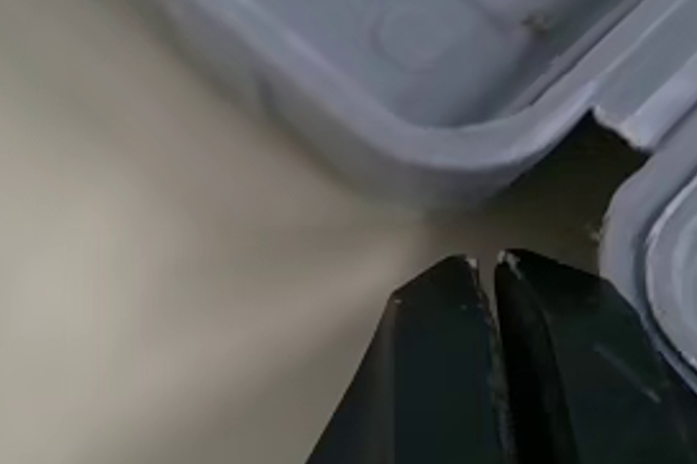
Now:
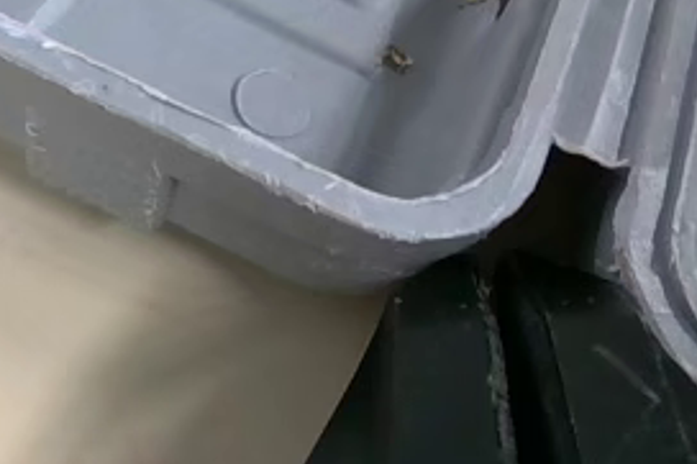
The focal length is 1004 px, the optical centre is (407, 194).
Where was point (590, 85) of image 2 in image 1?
moved
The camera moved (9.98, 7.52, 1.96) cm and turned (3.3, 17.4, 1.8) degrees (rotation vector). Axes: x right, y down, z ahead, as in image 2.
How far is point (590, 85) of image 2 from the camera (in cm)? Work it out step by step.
Same point in image 1: it moved, so can't triangulate
Depth by eye ≈ 8.8 cm
